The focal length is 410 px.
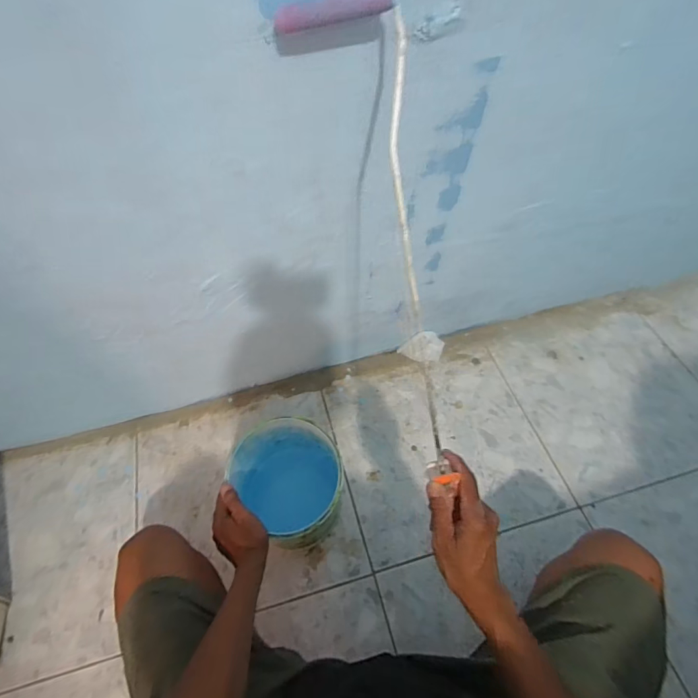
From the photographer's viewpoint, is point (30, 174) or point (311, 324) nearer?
point (30, 174)

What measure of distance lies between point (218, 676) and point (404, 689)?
0.187m

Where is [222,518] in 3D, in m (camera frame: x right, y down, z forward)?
(-0.186, 0.241, 0.610)

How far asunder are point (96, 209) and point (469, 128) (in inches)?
18.96

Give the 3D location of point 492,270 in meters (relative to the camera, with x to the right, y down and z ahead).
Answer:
(0.283, -0.163, 0.834)

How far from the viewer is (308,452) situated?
835mm

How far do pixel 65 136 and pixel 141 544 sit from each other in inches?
21.25

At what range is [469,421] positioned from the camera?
35.41 inches

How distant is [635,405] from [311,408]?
0.689 meters

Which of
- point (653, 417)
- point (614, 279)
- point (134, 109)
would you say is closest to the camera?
point (134, 109)

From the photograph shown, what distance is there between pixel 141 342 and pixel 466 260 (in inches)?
23.48

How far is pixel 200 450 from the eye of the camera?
0.857 metres

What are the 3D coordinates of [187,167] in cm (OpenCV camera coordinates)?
(-18.8, -21.2, 45.1)

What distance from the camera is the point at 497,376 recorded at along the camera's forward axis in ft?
3.111

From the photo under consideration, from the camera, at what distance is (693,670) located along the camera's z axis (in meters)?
0.711

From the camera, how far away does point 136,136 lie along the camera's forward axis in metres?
0.411

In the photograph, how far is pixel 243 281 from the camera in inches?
24.70

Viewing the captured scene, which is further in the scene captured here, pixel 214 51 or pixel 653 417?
pixel 653 417

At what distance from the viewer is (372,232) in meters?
0.622

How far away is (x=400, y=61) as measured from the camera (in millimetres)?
351

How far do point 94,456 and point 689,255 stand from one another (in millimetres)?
1423

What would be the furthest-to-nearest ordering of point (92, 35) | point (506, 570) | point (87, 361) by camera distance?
point (506, 570) > point (87, 361) > point (92, 35)

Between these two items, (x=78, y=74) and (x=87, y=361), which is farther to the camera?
(x=87, y=361)
